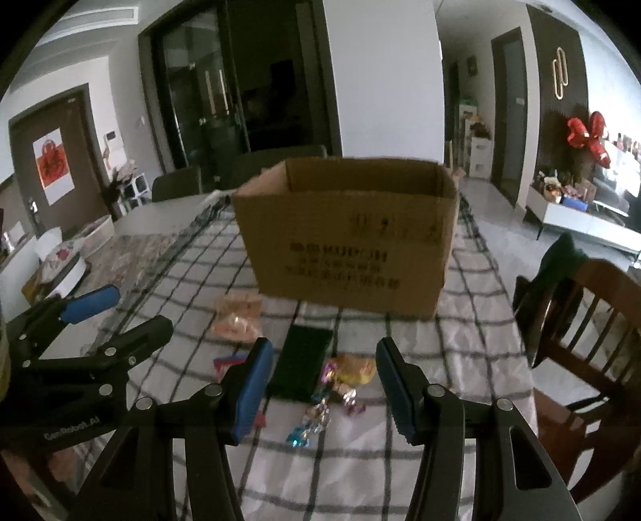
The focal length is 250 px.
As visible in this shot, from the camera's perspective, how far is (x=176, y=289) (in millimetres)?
379

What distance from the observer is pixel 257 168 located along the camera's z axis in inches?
31.05

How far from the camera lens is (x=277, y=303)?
326 millimetres

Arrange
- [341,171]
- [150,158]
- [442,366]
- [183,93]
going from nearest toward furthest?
[442,366] < [341,171] < [183,93] < [150,158]

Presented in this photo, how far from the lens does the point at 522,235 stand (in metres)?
1.627

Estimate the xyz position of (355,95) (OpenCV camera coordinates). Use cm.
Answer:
(16.8, -97.9, 107.5)

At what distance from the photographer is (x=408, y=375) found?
0.269ft

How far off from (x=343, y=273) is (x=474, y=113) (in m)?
4.096

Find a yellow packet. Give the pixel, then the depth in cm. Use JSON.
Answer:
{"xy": [357, 369], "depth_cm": 22.1}

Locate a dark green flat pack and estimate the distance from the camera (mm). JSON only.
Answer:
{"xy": [303, 365], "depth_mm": 241}

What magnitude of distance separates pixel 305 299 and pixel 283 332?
0.053 metres

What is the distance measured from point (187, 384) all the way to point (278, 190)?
0.937 ft

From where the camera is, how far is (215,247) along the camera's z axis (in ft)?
1.556

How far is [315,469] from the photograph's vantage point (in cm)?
16.1

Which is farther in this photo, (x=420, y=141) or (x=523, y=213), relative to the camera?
(x=523, y=213)

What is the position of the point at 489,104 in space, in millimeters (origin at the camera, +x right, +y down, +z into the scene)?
(2250, -2334, 2170)

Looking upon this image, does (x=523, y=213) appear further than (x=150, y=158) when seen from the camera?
Yes

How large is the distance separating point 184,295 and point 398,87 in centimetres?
135.6

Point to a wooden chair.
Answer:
(581, 329)

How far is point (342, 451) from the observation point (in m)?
0.173
